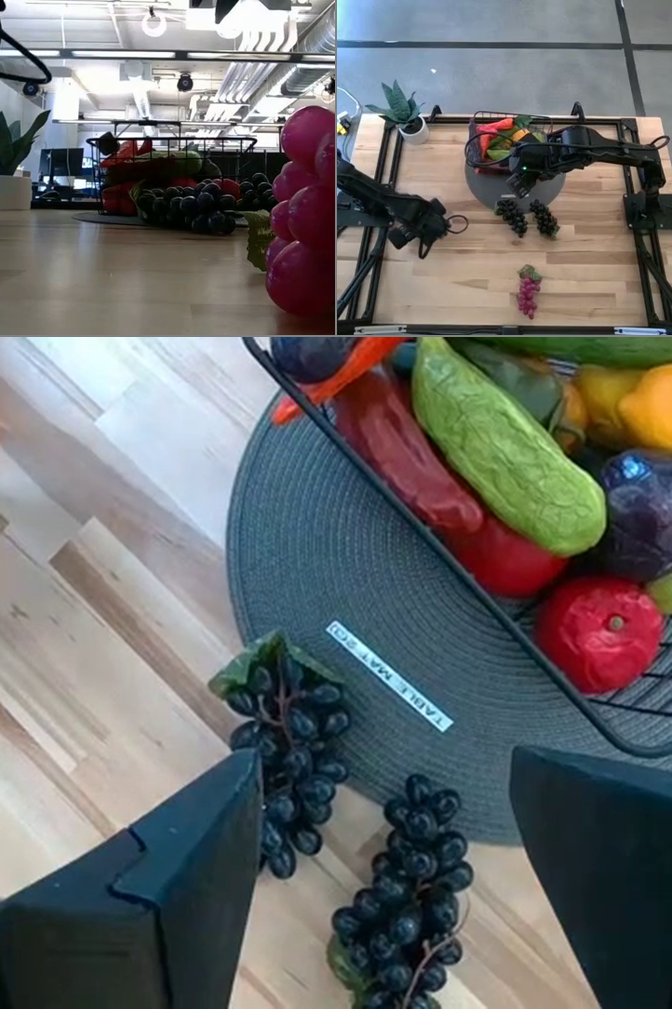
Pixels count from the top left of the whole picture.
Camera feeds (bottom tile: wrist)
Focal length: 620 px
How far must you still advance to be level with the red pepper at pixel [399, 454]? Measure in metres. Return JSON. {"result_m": 0.233}
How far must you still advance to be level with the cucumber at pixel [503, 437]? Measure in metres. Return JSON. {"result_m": 0.212}
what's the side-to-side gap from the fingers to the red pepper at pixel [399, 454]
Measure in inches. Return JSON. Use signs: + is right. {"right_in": 0.9}
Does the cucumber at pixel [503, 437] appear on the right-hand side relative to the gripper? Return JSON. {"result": true}
